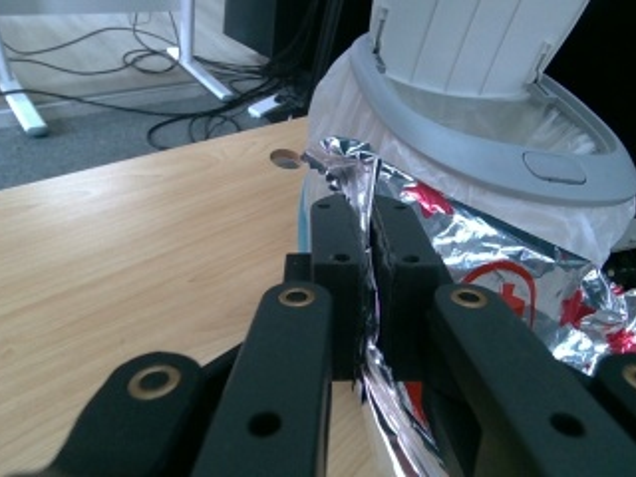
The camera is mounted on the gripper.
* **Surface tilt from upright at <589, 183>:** 75°
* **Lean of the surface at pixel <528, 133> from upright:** 9°
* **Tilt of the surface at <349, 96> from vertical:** 3°
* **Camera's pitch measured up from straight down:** 47°
